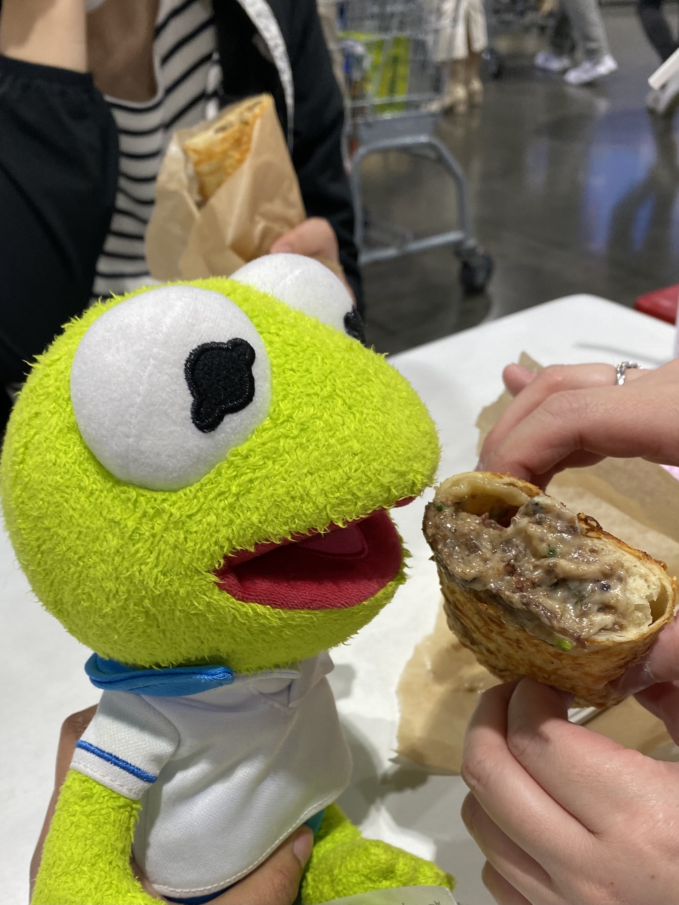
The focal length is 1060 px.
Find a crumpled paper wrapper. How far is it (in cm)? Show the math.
Pixel: (225, 211)
Opposite edges: (149, 265), (289, 155)
Apparent size = sqrt((289 - 149)^2 + (265 - 155)^2) = 178 px
Physical size: about 13.1 cm
Depth = focal length * physical size / apparent size = 1060 * 13.1 / 178 = 78.0 cm
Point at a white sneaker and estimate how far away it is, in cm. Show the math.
Pixel: (590, 70)
Opposite edges: (566, 80), (616, 62)
Apparent size = sqrt((616 - 566)^2 + (80 - 62)^2) = 53 px
Physical size: about 18.4 cm
Depth = focal length * physical size / apparent size = 1060 * 18.4 / 53 = 368.0 cm
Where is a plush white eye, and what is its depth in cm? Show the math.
Pixel: (168, 385)
Opposite edges: (101, 463), (239, 308)
Apparent size = sqrt((239 - 101)^2 + (463 - 308)^2) = 208 px
Physical size: about 8.3 cm
Depth = focal length * physical size / apparent size = 1060 * 8.3 / 208 = 42.3 cm
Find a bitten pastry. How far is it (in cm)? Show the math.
Pixel: (224, 143)
Opposite edges: (198, 190), (259, 94)
Apparent size = sqrt((259 - 198)^2 + (190 - 94)^2) = 114 px
Physical size: about 8.4 cm
Depth = focal length * physical size / apparent size = 1060 * 8.4 / 114 = 78.1 cm
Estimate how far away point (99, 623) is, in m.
0.450
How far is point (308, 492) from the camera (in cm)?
43.3
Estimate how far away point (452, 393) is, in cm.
87.8
